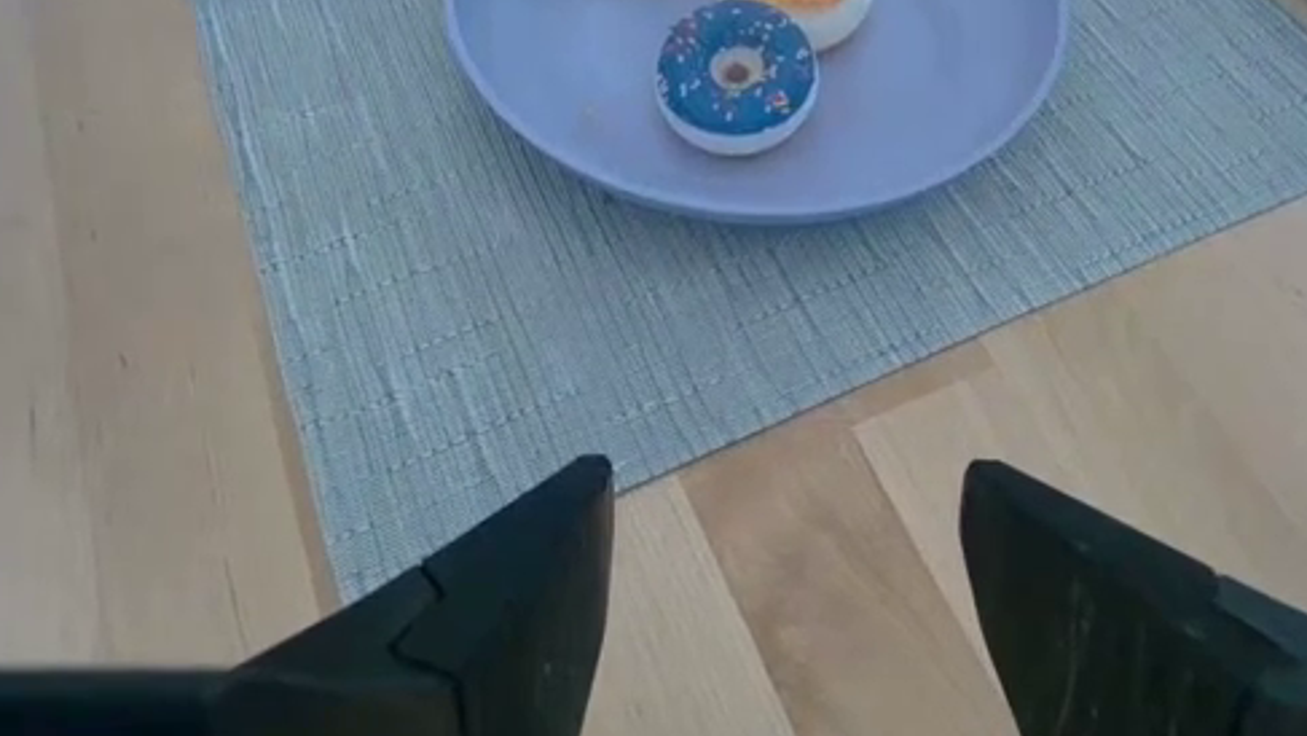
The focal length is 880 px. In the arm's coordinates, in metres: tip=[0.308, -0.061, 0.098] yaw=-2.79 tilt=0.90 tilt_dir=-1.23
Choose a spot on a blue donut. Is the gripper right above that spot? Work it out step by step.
Blue donut: at (739, 63)
Going straight down, the gripper lands at: (750, 696)
Gap right in the picture ~ -0.001 m
Gap up in the picture ~ 0.176 m
Picture right, in the arm's axes = (cos(yaw), sin(yaw)) = (cos(-2.79), sin(-2.79)) = (-0.939, -0.344)
Picture up, in the arm's axes = (-sin(yaw), cos(yaw)) = (0.344, -0.939)
Move = gap right * picture right + gap up * picture up = -0.001 * (-0.939, -0.344) + 0.176 * (0.344, -0.939) = (0.061, -0.165) m
Target = tip + move = (0.308, -0.061) + (0.061, -0.165) = (0.369, -0.226) m
Length of the move = sqrt(0.061**2 + (-0.165)**2) = 0.176 m
Lined up (within 0.02 m)? 0.176 >= 0.02, so no
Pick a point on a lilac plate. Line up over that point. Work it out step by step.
Lilac plate: at (940, 73)
Going straight down, the gripper lands at: (750, 696)
Gap right in the picture ~ 0.066 m
Gap up in the picture ~ 0.195 m
Picture right, in the arm's axes = (cos(yaw), sin(yaw)) = (cos(-2.79), sin(-2.79)) = (-0.939, -0.344)
Picture up, in the arm's axes = (-sin(yaw), cos(yaw)) = (0.344, -0.939)
Move = gap right * picture right + gap up * picture up = 0.066 * (-0.939, -0.344) + 0.195 * (0.344, -0.939) = (0.005, -0.206) m
Target = tip + move = (0.308, -0.061) + (0.005, -0.206) = (0.313, -0.267) m
Length of the move = sqrt(0.005**2 + (-0.206)**2) = 0.206 m
Lined up already (within 0.02 m)? 0.206 >= 0.02, so no
